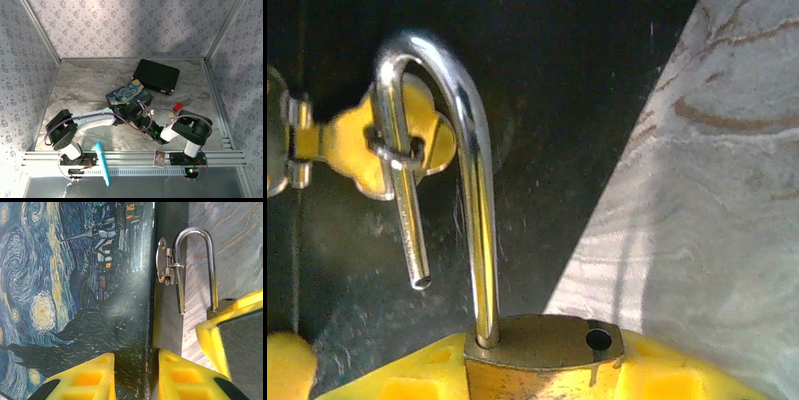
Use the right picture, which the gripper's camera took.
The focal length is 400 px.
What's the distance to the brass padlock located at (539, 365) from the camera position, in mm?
69
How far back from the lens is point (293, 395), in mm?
83
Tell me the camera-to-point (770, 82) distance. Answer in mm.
70
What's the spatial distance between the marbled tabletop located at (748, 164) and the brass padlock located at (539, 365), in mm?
52
